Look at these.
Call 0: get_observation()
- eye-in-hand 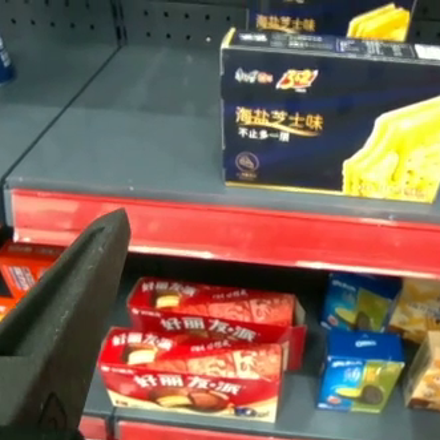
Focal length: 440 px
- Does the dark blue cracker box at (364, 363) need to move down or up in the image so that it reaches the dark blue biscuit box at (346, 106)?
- Up.
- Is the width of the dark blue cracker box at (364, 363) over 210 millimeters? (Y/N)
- N.
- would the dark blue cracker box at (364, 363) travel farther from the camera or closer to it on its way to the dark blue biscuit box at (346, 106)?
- Closer.
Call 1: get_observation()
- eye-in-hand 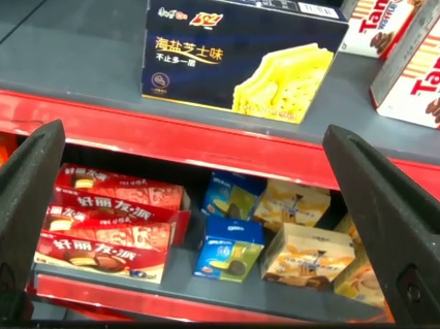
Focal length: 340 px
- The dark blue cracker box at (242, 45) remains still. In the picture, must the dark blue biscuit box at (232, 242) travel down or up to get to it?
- Up.
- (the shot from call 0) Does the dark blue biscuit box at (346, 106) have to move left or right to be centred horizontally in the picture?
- Left.
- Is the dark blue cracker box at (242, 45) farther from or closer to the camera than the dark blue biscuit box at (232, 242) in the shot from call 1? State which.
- Closer.
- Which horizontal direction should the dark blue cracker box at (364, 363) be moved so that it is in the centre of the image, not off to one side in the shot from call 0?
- Left.
